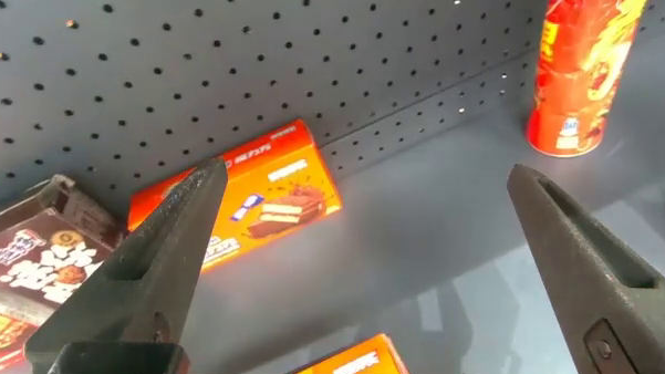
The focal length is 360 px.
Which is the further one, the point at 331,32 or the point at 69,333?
the point at 331,32

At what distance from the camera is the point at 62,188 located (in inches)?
10.80

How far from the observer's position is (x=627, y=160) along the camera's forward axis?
32.2 centimetres

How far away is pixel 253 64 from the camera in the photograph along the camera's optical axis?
283 millimetres

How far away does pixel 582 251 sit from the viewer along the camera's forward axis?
0.282ft

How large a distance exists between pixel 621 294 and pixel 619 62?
0.927ft

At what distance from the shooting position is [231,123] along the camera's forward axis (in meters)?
0.31

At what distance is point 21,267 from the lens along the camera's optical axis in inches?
10.79

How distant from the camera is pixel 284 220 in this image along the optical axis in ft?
1.16

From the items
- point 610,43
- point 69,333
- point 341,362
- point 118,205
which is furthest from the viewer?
point 118,205

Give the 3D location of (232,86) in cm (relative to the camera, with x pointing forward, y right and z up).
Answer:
(28.9, -7.9, 8.0)

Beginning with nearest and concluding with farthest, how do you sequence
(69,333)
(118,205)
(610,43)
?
(69,333) → (610,43) → (118,205)

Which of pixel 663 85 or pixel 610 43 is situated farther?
pixel 663 85

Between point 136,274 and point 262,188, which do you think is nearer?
point 136,274

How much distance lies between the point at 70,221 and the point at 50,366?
0.25m

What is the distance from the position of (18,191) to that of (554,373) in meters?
0.42

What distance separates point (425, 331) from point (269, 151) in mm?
194

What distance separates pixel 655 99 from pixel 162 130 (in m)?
0.47

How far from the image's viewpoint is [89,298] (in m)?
0.07

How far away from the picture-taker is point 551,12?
10.20 inches

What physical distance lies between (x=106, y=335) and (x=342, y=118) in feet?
0.98

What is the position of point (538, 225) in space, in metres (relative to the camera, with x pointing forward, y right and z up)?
(0.106, 0.062, -0.011)

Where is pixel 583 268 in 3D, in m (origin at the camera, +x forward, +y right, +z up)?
(0.085, 0.061, -0.020)
